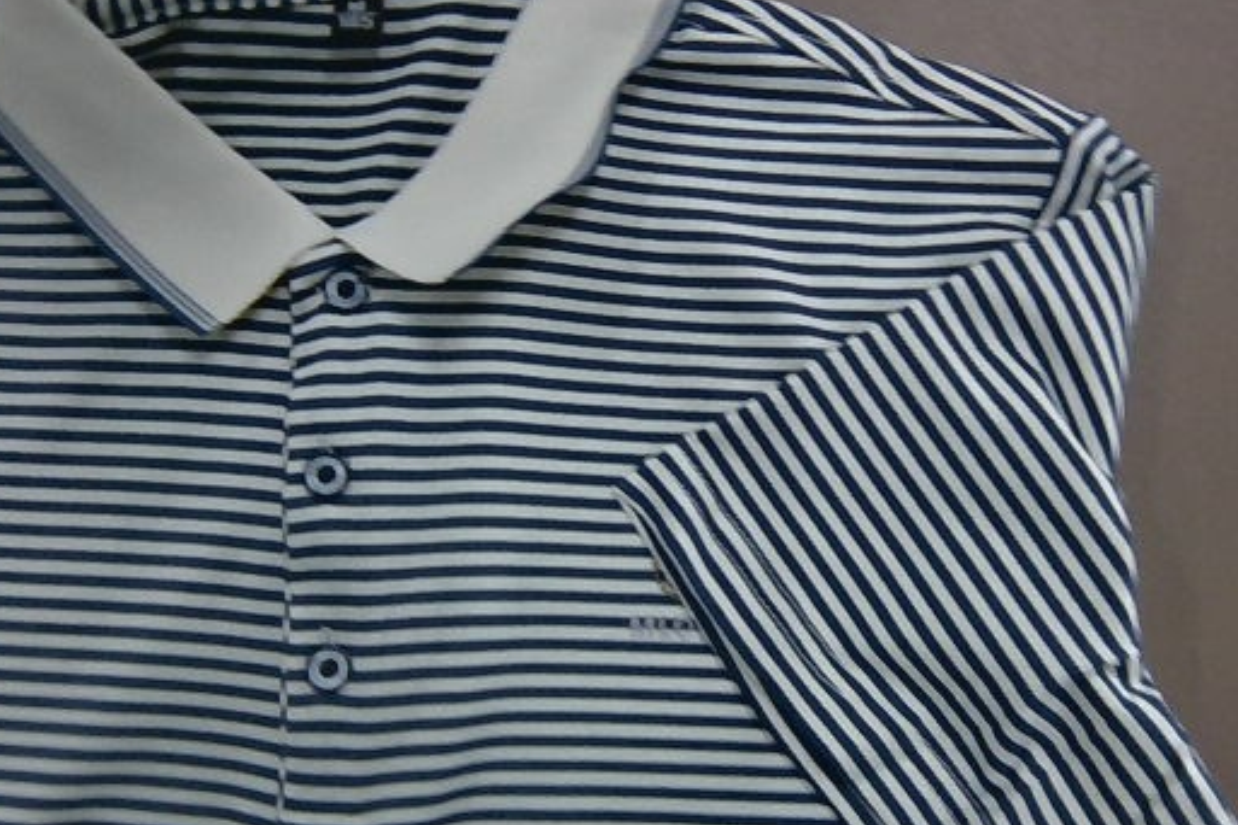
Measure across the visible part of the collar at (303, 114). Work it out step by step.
Actual size: about 16.0 cm
Endpoints: (10, 142), (618, 84)
Size in the image = sqrt((618 - 10)^2 + (142 - 84)^2) = 611 px
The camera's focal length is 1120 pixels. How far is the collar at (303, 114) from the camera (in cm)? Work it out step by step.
Depth = focal length * actual size / size in the image = 1120 * 16.0 / 611 = 29.3 cm
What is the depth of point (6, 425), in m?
0.288
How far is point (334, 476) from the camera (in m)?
0.286
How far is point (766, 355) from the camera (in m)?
0.299
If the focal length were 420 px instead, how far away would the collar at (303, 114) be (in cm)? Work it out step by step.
Depth = focal length * actual size / size in the image = 420 * 16.0 / 611 = 11.0 cm
